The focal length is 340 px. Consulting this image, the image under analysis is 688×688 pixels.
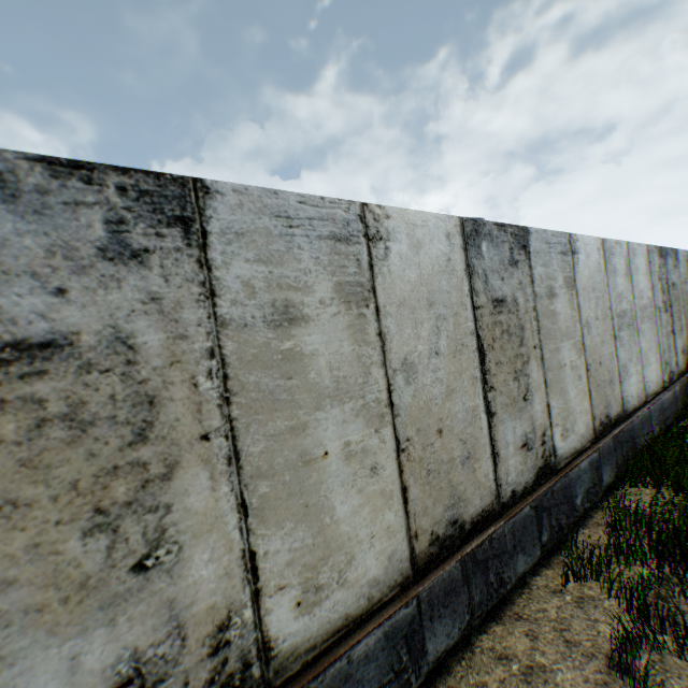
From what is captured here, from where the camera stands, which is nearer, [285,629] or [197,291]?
[197,291]

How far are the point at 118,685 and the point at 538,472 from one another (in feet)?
12.9

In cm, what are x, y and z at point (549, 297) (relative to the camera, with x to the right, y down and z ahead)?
(257, -58, 430)

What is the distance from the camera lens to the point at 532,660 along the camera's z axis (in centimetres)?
280

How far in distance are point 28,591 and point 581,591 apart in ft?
14.4

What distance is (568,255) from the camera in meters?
4.69

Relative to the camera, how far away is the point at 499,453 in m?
3.45

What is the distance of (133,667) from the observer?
161 centimetres

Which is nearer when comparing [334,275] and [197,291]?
[197,291]

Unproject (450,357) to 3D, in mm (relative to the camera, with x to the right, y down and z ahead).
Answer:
(963, 121, 3098)

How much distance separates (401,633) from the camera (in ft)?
8.24

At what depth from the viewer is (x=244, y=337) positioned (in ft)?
6.59

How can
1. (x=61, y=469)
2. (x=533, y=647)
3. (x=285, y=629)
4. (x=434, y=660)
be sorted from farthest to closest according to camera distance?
(x=533, y=647)
(x=434, y=660)
(x=285, y=629)
(x=61, y=469)

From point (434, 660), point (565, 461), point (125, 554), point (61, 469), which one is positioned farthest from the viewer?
point (565, 461)

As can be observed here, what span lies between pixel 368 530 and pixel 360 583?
0.34 meters

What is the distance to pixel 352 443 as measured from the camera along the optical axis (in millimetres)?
2406

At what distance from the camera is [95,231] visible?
162cm

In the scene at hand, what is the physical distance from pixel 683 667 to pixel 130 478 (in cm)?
411

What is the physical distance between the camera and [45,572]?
1450mm

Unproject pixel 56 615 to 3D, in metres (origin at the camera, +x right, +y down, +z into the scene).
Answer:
(-1.22, 1.15, 1.46)

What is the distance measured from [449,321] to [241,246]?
194 centimetres

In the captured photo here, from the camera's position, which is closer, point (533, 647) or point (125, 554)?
point (125, 554)

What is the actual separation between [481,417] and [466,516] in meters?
0.90
